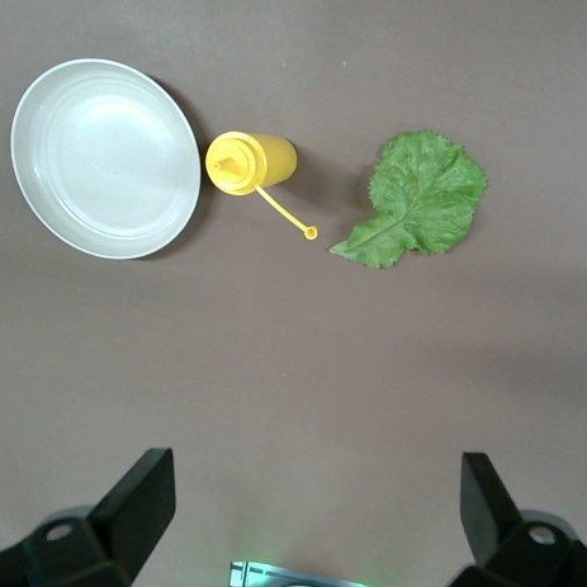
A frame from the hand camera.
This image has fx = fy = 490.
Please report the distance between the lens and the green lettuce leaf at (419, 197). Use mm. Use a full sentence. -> In this image, the depth of the green lettuce leaf at (419, 197) is roughly 497mm.
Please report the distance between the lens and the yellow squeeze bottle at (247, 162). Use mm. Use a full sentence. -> In this image, the depth of the yellow squeeze bottle at (247, 162) is roughly 364mm.
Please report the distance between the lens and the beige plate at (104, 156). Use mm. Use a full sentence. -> In this image, the depth of the beige plate at (104, 156) is roughly 512mm.
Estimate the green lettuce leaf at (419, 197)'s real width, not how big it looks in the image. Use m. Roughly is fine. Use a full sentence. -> Edge to edge, the green lettuce leaf at (419, 197) spans 0.11m.
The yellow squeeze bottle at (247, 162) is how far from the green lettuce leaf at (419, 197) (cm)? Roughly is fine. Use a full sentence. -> The segment joining the green lettuce leaf at (419, 197) and the yellow squeeze bottle at (247, 162) has a length of 20cm.
